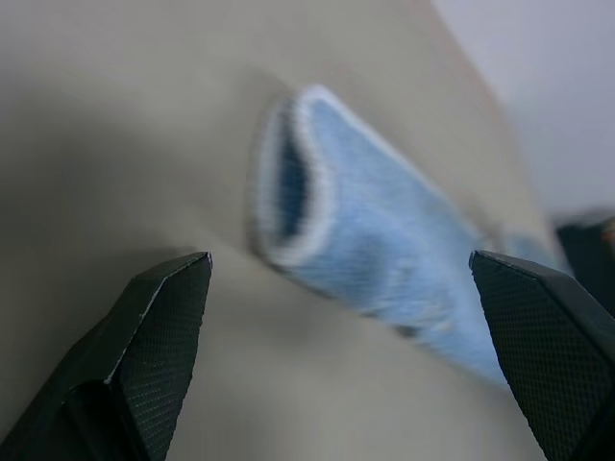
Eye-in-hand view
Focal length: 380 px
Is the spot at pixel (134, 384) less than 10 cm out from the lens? Yes.
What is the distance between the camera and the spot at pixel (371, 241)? 13.5 cm.
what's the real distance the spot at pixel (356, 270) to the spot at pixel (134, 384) 8.6 cm.
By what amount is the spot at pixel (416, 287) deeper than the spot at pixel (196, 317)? 6.9 cm.
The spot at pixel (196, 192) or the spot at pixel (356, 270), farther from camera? The spot at pixel (356, 270).
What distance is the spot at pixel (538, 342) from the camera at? 7.1 cm.
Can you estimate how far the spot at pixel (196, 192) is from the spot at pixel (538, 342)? 8.9 cm.
